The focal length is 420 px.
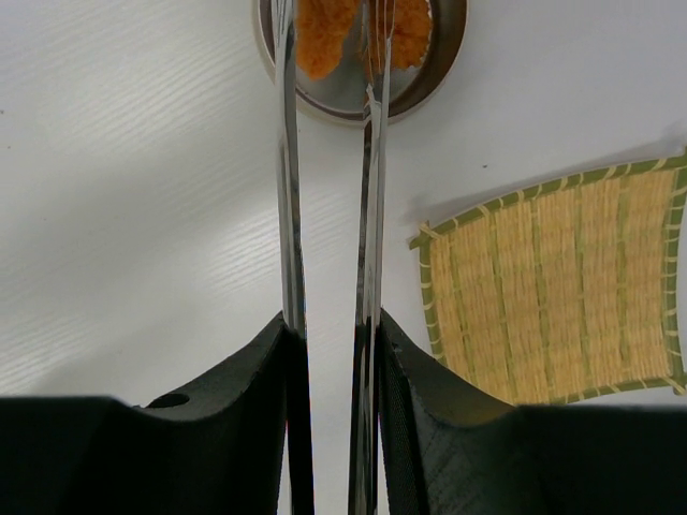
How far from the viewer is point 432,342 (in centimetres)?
33.9

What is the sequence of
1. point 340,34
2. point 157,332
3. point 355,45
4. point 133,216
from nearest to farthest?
point 340,34 → point 355,45 → point 133,216 → point 157,332

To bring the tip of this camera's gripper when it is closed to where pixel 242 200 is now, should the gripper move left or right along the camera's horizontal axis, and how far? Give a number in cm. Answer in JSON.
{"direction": "left", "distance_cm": 6.7}

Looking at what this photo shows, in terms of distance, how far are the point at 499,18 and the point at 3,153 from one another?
33.0 centimetres

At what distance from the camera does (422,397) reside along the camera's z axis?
69 millimetres

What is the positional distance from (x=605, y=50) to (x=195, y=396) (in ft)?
1.100

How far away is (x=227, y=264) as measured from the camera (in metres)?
0.308

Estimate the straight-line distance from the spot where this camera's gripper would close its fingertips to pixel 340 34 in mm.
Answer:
116

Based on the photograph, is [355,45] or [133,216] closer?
[355,45]

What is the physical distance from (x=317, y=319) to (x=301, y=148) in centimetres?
13.1

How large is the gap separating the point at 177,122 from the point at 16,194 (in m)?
0.119

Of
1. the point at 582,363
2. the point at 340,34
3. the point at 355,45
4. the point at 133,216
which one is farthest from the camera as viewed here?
the point at 582,363

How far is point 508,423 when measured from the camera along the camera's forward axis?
3.5 cm

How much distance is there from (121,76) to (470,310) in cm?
29.5

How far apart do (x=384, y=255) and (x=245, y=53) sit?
166 millimetres

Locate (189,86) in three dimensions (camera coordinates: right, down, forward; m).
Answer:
(-0.097, -0.110, 0.263)

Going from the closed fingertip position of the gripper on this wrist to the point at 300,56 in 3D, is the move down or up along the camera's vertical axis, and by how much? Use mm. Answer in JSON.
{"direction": "up", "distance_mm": 110}

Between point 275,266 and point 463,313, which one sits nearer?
point 275,266

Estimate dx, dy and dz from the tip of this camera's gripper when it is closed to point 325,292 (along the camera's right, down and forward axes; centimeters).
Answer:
(-1.0, 0.4, 17.5)

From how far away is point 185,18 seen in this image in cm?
25.0

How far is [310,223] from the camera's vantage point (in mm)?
303

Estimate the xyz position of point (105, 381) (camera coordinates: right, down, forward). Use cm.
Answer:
(-18.9, 9.6, 33.2)

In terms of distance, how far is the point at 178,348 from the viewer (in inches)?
12.93

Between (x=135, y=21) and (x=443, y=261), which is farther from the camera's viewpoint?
(x=443, y=261)

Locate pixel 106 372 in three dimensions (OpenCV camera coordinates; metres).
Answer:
(-0.187, 0.088, 0.330)

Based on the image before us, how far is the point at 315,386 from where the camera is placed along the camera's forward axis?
355 millimetres

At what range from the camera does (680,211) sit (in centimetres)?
31.6
